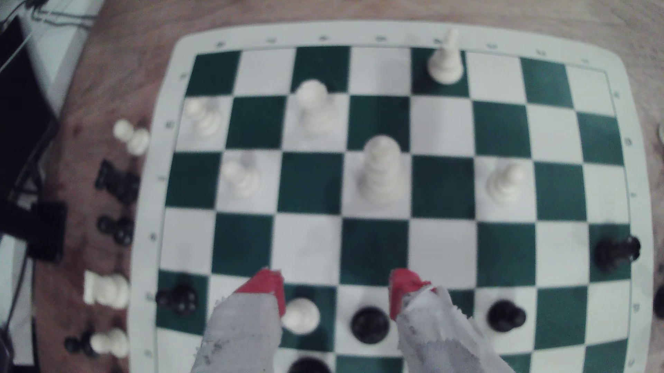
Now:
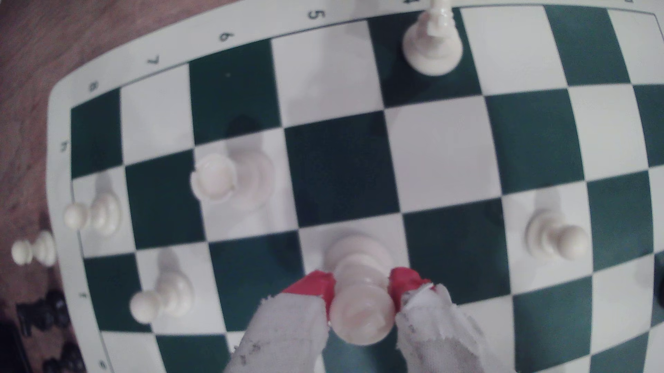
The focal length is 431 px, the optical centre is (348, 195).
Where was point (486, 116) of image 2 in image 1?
[471, 111]
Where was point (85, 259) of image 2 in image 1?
[175, 151]
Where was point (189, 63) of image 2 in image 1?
[296, 48]
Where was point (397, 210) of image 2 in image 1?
[408, 152]
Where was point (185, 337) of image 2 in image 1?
[240, 214]
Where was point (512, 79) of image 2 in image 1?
[490, 94]
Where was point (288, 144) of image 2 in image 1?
[350, 104]
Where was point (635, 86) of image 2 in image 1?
[577, 112]
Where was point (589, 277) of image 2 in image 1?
[533, 225]
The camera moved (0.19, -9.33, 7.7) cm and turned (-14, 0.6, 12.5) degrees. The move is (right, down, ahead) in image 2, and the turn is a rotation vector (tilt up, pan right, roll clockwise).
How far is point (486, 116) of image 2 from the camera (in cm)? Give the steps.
Match in image 1: (471, 111)
Lens distortion: too large to triangulate
Depth by eye ≈ 14.7 cm
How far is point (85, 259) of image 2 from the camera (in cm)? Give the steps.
Match in image 1: (175, 151)
Lens distortion: too large to triangulate
Depth by eye ≈ 16.4 cm
